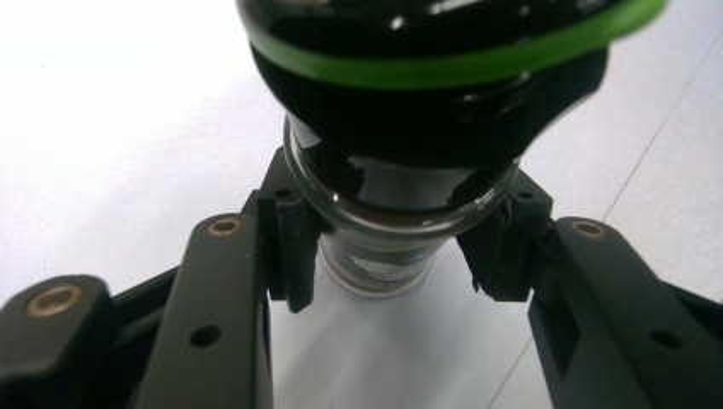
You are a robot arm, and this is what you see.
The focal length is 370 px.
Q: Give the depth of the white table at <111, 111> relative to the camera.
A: The camera sees the white table at <111, 111> at a depth of 6.1 inches.
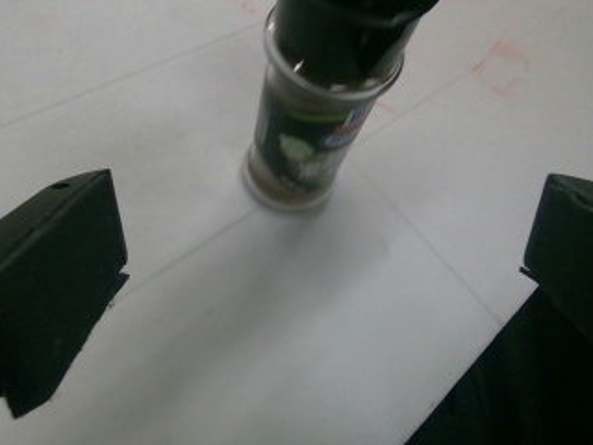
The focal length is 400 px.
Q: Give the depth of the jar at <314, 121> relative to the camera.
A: The camera sees the jar at <314, 121> at a depth of 4.8 inches.
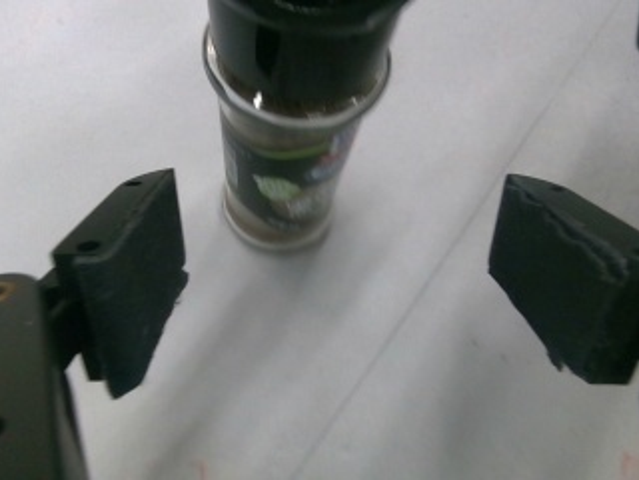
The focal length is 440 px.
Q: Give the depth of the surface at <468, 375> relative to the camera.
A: The camera sees the surface at <468, 375> at a depth of 5.9 inches.
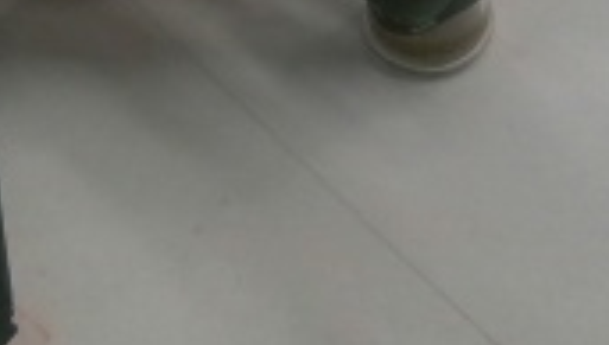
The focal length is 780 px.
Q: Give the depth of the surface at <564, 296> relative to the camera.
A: The camera sees the surface at <564, 296> at a depth of 7.9 inches.
